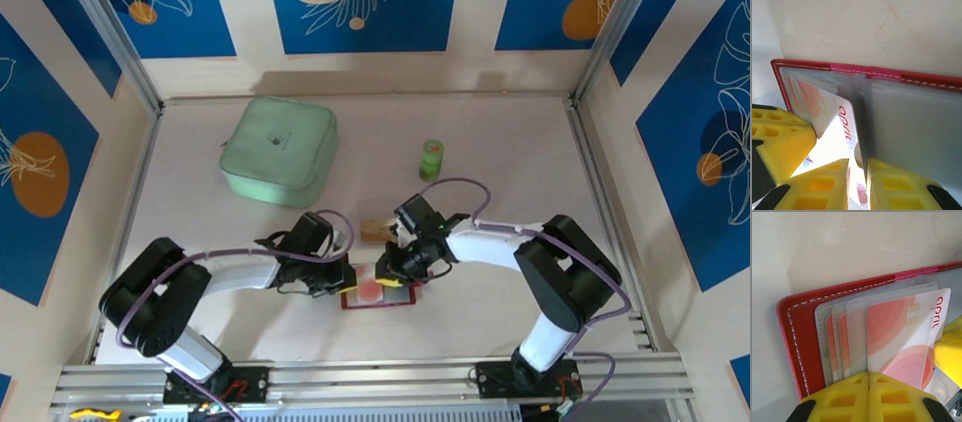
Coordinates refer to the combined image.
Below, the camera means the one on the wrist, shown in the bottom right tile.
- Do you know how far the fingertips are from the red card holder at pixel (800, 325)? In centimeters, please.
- 5 centimeters
